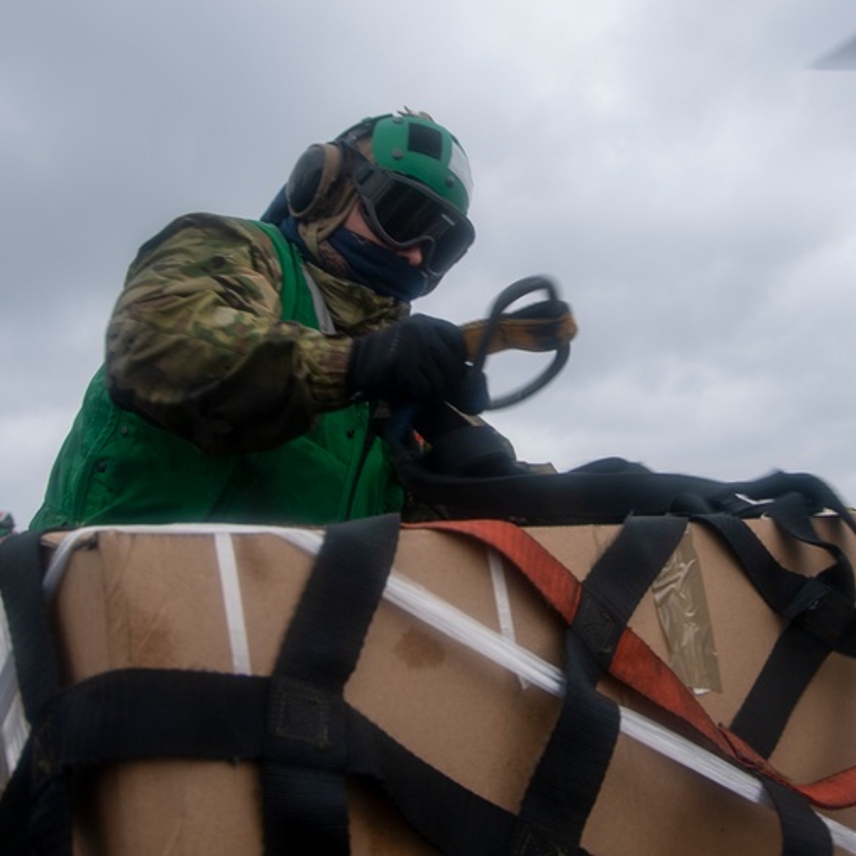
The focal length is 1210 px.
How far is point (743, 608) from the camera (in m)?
1.302
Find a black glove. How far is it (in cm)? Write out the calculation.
Position in the image: (410, 361)
Opposite edges: (349, 373), (466, 351)
Size in the image = √((466 − 349)² + (373 − 351)²) = 119 px
Actual size ≈ 14.3 cm
Depth = focal length × actual size ÷ size in the image = 1210 × 14.3 ÷ 119 = 145.4 cm
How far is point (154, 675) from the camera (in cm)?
96.7
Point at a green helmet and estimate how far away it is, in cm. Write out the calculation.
Position in the image: (423, 156)
Opposite edges: (376, 119), (472, 192)
Size in the image = √((472 − 376)² + (192 − 119)²) = 121 px
Actual size ≈ 19.1 cm
Depth = focal length × actual size ÷ size in the image = 1210 × 19.1 ÷ 121 = 191.0 cm
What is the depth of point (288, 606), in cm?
102.1
